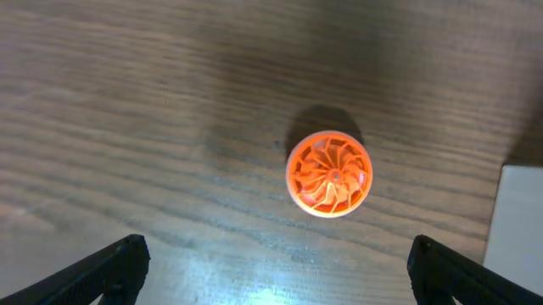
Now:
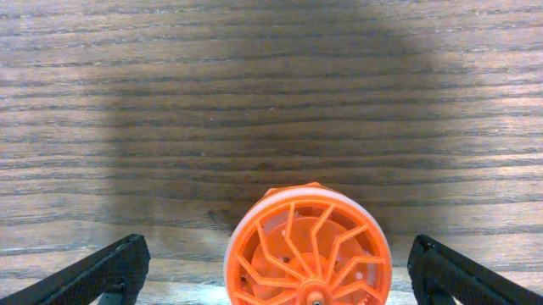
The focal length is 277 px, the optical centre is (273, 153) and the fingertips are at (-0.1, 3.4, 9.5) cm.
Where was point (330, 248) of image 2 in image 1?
[344, 160]
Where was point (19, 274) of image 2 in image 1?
[162, 153]
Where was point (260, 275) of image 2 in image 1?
[308, 166]
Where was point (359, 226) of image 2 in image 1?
[358, 154]
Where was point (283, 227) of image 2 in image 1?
[323, 147]
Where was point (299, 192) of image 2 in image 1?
[332, 132]
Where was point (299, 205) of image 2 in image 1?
[333, 138]
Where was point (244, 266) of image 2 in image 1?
[300, 162]
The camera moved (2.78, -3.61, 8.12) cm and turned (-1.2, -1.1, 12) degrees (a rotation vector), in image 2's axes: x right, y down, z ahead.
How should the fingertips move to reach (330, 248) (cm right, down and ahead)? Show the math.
Match in image 1: (344, 160)
Lens distortion: small
Corrected for the turn = (344, 160) rotated by (1.2, 1.1, -12) degrees = (349, 139)
Parallax in y = 139 - 248 = -109 px
Pixels from centre = 139 - 153 = -14 px
Depth = (focal length * move down - pixels from centre * move ahead) / parallax = (277 * (-3.61) - (-14) * 8.12) / (-109) = (-999.97 - (-113.68)) / (-109) = -886.29 / (-109) = 8.1 cm
Right of the camera = (x - centre x) * depth / focal length = (330 - 273) * 8.1 / 277 = 1.7 cm
Down from the camera = (y - centre y) * depth / focal length = (248 - 153) * 8.1 / 277 = 2.8 cm
Offset = (right, down, depth) - fingertips = (1.7, 2.8, 8.1) - (-0.1, 3.4, 9.5) = (1.8, -0.6, -1.4) cm
Between the fingers? maybe
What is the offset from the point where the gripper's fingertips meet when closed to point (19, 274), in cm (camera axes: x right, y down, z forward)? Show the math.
Match in image 1: (162, 153)
Lens distortion: small
Corrected for the turn = (162, 153) rotated by (1.2, 1.1, -12) degrees = (170, 170)
Parallax in x = 170 - 19 = 151 px
Pixels from centre = 170 - 273 = -103 px
Depth = (focal length * move right - pixels from centre * move ahead) / parallax = (277 * 2.78 - (-103) * 8.12) / 151 = (770.06 - (-836.36)) / 151 = 1606.42 / 151 = 10.6 cm
Right of the camera = (x - centre x) * depth / focal length = (19 - 273) * 10.6 / 277 = -9.7 cm
Down from the camera = (y - centre y) * depth / focal length = (274 - 153) * 10.6 / 277 = 4.6 cm
Offset = (right, down, depth) - fingertips = (-9.7, 4.6, 10.6) - (-0.1, 3.4, 9.5) = (-9.6, 1.2, 1.1) cm
Between the fingers? no
